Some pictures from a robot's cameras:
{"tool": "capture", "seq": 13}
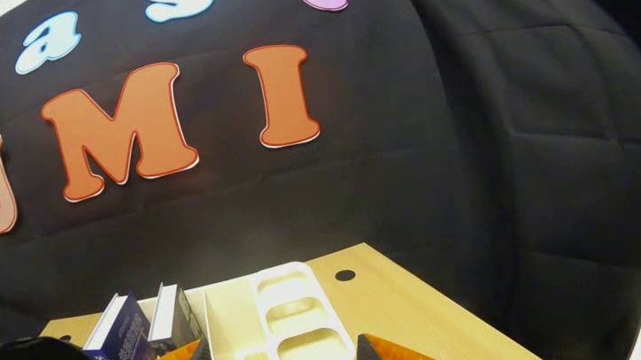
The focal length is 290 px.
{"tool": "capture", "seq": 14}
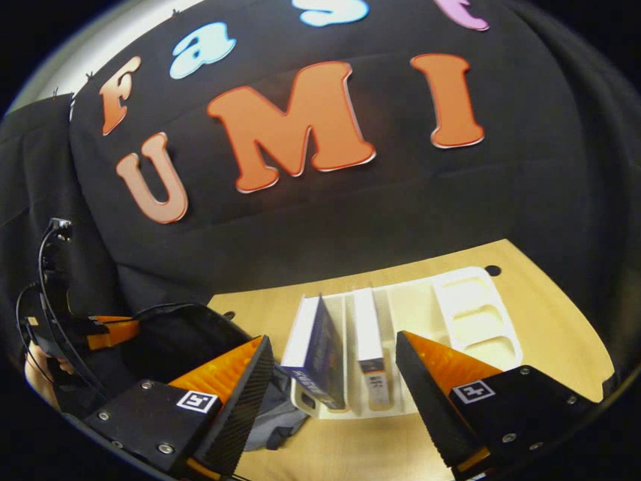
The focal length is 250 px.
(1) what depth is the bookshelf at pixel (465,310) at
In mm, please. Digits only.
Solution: 317
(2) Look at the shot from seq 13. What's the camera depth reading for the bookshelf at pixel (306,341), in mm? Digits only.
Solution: 312
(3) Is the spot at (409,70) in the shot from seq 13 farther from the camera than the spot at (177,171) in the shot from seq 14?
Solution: yep
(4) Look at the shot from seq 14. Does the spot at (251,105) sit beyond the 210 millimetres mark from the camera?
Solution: yep
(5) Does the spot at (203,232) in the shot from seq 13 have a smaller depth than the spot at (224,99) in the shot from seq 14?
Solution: nope
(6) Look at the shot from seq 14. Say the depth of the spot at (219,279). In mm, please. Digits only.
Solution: 756
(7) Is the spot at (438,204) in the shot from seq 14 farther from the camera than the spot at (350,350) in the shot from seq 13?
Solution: yep
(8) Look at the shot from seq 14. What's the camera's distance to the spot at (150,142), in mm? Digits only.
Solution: 501
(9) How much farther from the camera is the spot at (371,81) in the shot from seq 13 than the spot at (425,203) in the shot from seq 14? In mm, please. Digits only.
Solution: 160
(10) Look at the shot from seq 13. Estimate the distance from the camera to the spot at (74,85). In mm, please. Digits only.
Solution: 441
